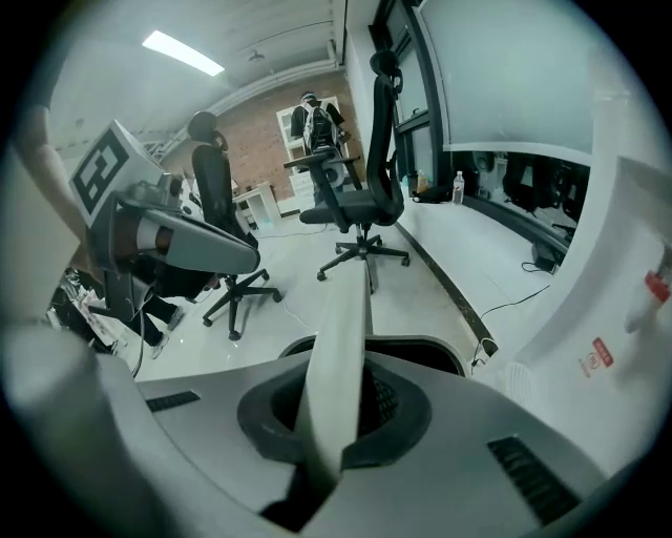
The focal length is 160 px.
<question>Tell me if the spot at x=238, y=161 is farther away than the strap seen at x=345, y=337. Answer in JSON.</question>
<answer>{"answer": true}</answer>
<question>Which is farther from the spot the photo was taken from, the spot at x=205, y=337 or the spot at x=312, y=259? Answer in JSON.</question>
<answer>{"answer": "spot at x=312, y=259"}</answer>
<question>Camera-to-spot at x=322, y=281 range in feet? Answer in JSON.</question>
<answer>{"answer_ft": 3.8}</answer>
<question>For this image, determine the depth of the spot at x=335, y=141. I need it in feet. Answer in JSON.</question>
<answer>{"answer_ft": 4.6}</answer>
